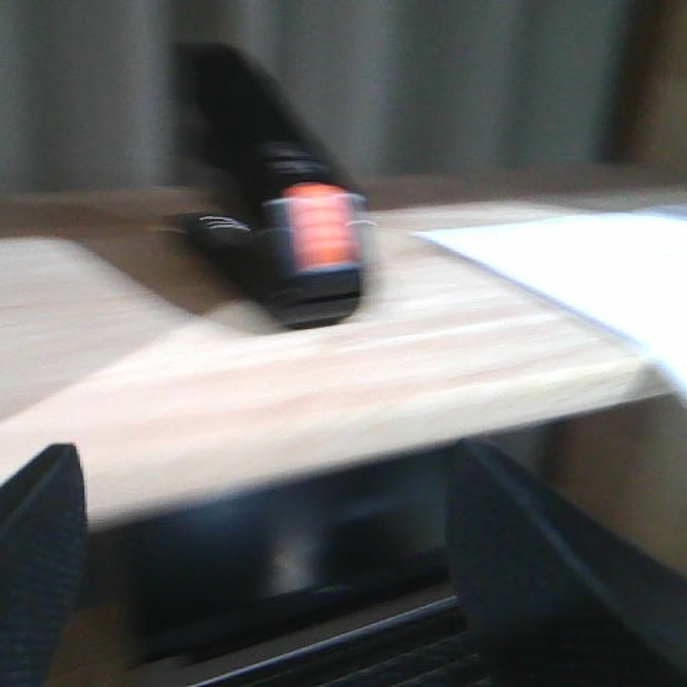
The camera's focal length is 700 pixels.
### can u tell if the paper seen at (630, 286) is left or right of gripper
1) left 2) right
2

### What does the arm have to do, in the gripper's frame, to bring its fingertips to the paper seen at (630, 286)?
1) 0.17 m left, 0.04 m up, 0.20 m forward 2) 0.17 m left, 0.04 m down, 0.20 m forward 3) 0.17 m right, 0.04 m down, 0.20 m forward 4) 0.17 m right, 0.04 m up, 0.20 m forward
3

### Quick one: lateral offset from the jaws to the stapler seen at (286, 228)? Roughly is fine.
0.01 m right.

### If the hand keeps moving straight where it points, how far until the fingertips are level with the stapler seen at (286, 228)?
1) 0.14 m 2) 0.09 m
1

